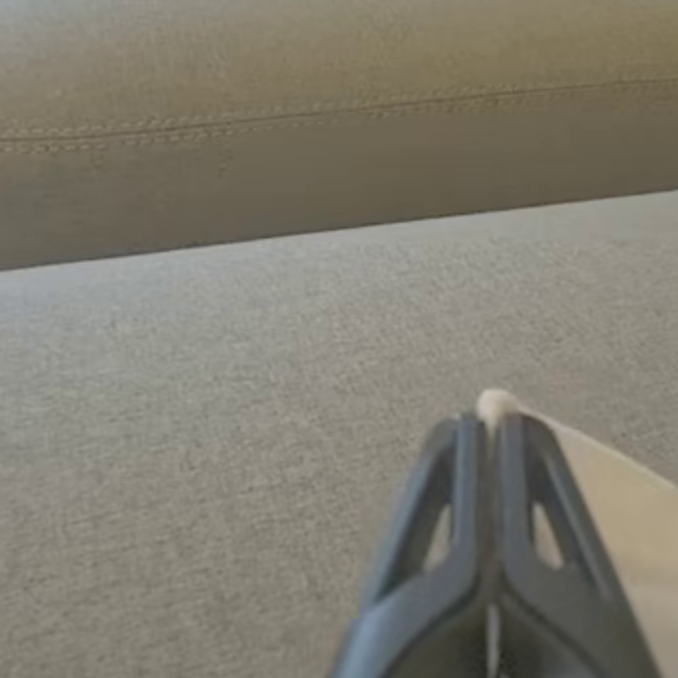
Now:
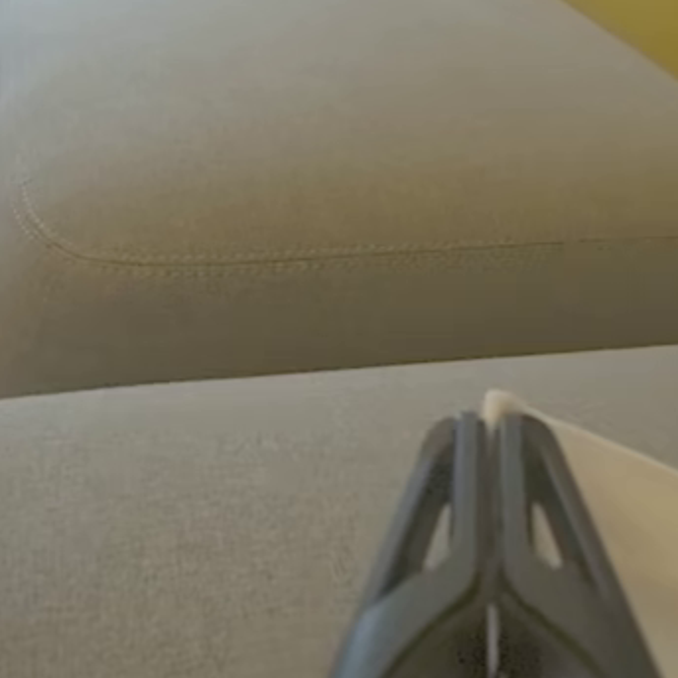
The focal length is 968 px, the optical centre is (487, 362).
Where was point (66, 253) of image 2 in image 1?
out of view
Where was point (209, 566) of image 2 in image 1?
[30, 469]
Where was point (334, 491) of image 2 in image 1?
[190, 374]
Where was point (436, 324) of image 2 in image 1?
[359, 191]
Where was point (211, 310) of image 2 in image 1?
[101, 187]
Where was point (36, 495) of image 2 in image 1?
out of view
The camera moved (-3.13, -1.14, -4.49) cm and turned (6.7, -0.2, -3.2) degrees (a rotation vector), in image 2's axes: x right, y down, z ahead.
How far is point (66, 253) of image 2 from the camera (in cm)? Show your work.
Match in image 1: out of view, so can't triangulate
Estimated depth ~ 48.7 cm
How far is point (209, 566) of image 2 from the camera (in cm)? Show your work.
Match in image 1: (30, 469)
Lens distortion: small
Corrected for the turn = (30, 469) rotated by (-6.7, 0.2, 3.2) degrees = (17, 559)
Disparity in x = 17 - 209 = -192 px
Pixels from centre = 17 - 487 = -470 px
Depth = (focal length * move right - pixels from centre * move ahead) / disparity = (968 * (-3.13) - (-470) * (-4.49)) / (-192) = (-3029.84 - 2110.3) / (-192) = -5140.14 / (-192) = 26.8 cm
